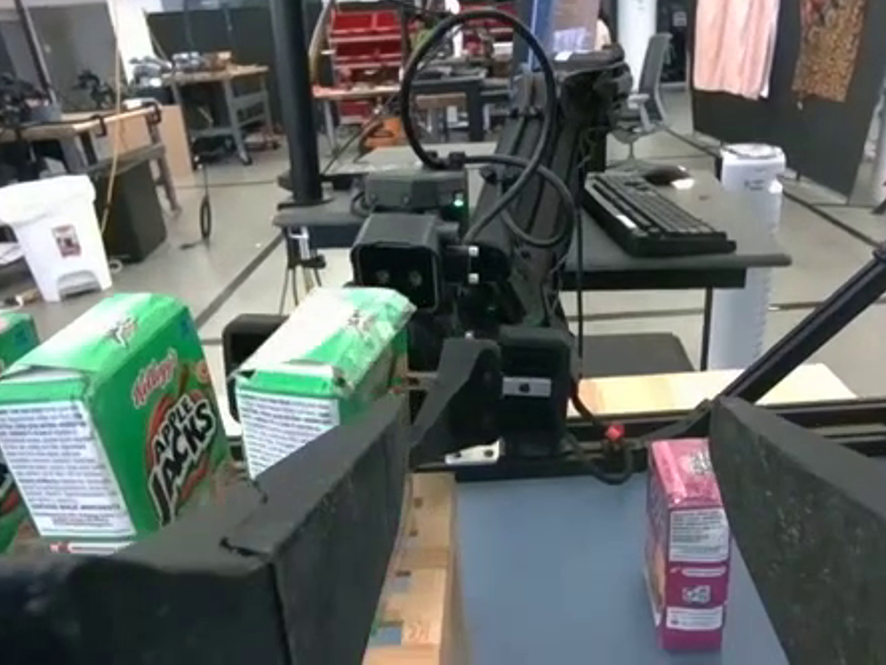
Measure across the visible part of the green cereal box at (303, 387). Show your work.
Actual size: about 8.2 cm
Edge pixels: (245, 446), (397, 294)
Apparent size = sqrt((397 - 245)^2 + (446 - 294)^2) = 215 px
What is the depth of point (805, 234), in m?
3.72
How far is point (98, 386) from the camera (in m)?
0.21
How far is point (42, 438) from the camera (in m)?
0.21
